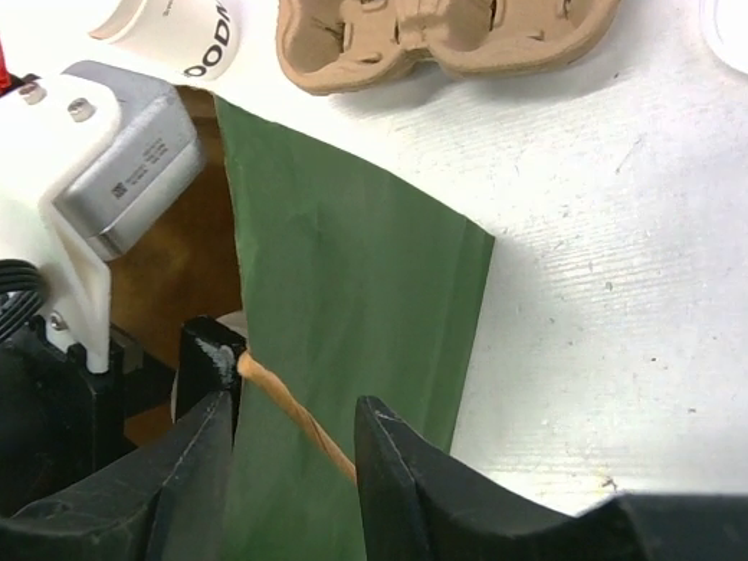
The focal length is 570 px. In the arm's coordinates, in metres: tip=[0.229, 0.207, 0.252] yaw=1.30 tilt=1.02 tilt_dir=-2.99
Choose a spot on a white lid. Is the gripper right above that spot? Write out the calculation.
White lid: pixel (734, 42)
Spot straight below the gripper: (514, 376)
Error right in the image ≈ 0.114 m
Error up in the image ≈ 0.180 m
Image right, in the arm's axes = (cos(yaw), sin(yaw)) = (cos(1.30), sin(1.30)) = (0.267, 0.964)
Image up, in the arm's axes = (-sin(yaw), cos(yaw)) = (-0.964, 0.267)
Move = error right * image right + error up * image up = 0.114 * (0.267, 0.964) + 0.180 * (-0.964, 0.267) = (-0.143, 0.158) m
New position = tip + move = (0.229, 0.207) + (-0.143, 0.158) = (0.086, 0.365) m
Distance to move = sqrt((-0.143)^2 + 0.158^2) = 0.213 m
Lined up (within 0.02 m)? 0.213 >= 0.02, so no
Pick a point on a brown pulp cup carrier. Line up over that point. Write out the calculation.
Brown pulp cup carrier: pixel (341, 42)
Spot straight below the gripper: (514, 376)
Error right in the image ≈ -0.117 m
Error up in the image ≈ 0.242 m
Image right, in the arm's axes = (cos(yaw), sin(yaw)) = (cos(1.30), sin(1.30)) = (0.267, 0.964)
Image up, in the arm's axes = (-sin(yaw), cos(yaw)) = (-0.964, 0.267)
Move = error right * image right + error up * image up = -0.117 * (0.267, 0.964) + 0.242 * (-0.964, 0.267) = (-0.265, -0.048) m
New position = tip + move = (0.229, 0.207) + (-0.265, -0.048) = (-0.036, 0.159) m
Distance to move = sqrt((-0.265)^2 + (-0.048)^2) = 0.269 m
Lined up before moving (within 0.02 m)? 0.269 >= 0.02, so no
